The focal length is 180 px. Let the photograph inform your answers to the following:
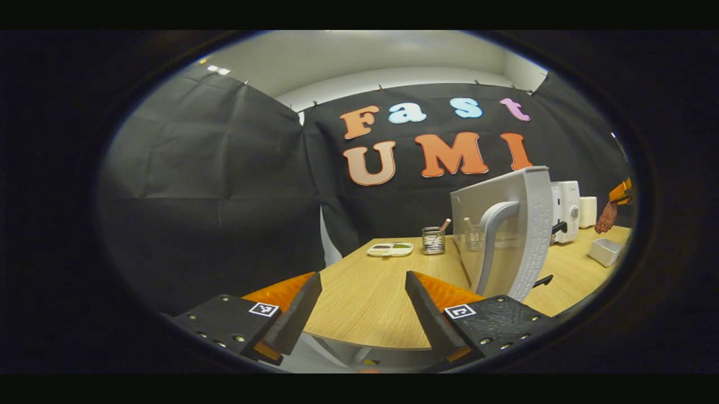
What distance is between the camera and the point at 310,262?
1.025 metres

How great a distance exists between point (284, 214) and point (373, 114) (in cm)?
89.0

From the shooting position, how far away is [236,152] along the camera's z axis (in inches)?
26.75

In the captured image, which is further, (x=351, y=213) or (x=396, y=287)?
(x=351, y=213)

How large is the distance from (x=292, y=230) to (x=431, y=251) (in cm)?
73.3

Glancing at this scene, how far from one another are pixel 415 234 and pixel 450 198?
0.299 meters

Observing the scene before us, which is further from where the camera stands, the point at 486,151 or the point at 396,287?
the point at 486,151

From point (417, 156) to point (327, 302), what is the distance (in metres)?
0.902

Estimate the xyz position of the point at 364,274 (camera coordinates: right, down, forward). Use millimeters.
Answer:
(11, 212, 455)

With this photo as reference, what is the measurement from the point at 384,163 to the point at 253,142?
2.478ft

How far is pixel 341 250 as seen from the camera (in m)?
1.144

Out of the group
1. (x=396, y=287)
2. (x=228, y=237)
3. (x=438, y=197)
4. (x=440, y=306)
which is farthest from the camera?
(x=438, y=197)

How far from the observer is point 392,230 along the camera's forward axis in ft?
3.354

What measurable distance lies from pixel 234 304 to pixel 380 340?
0.210 metres

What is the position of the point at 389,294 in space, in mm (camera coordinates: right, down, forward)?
(60, 207, 325)

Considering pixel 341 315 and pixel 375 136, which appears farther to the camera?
pixel 375 136

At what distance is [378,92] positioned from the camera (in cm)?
100.8

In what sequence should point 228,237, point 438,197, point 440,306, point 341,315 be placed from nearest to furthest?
point 440,306 → point 341,315 → point 228,237 → point 438,197

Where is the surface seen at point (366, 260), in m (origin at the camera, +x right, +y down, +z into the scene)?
(0.020, 0.208, 0.573)

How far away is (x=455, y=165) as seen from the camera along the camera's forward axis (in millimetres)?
846

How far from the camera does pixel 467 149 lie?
31.87 inches

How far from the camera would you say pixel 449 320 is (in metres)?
0.064

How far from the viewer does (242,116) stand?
707mm
